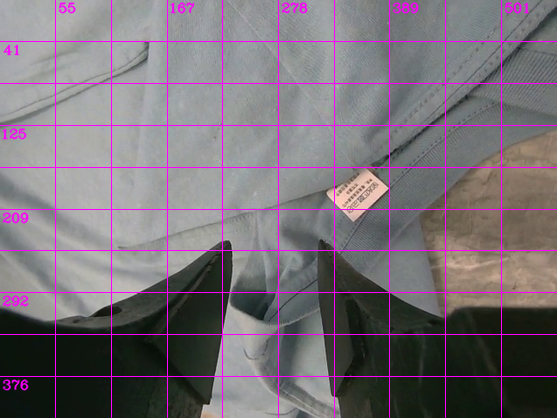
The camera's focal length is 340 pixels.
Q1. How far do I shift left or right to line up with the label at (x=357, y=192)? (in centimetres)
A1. 4.2 right

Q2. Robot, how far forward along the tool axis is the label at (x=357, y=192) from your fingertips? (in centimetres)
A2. 3.8

